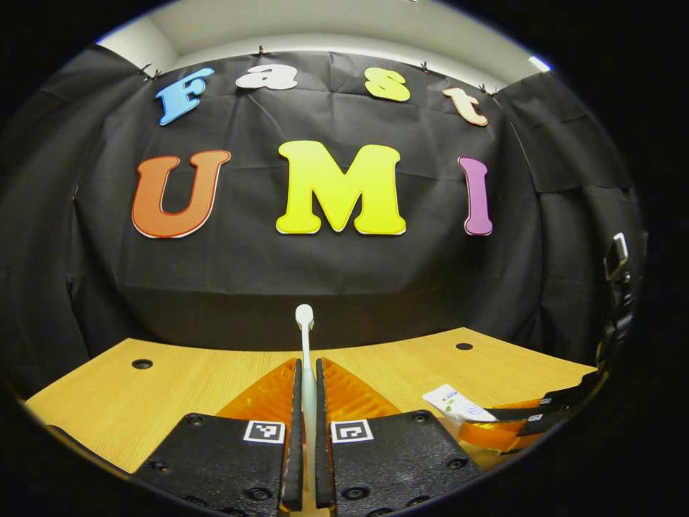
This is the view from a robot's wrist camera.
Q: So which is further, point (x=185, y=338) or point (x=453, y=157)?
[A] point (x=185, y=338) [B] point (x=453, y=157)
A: [B]
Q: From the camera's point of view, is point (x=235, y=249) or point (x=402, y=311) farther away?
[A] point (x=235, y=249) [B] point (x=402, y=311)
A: [B]
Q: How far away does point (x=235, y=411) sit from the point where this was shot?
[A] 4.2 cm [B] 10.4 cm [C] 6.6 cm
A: [C]
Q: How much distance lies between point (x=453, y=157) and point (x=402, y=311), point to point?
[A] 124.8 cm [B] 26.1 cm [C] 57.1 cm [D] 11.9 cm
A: [C]
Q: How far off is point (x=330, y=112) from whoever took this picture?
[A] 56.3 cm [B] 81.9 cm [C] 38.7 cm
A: [A]
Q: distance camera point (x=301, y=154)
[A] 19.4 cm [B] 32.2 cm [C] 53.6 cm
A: [C]
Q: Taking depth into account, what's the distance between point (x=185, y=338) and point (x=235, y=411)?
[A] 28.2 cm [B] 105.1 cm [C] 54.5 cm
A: [C]
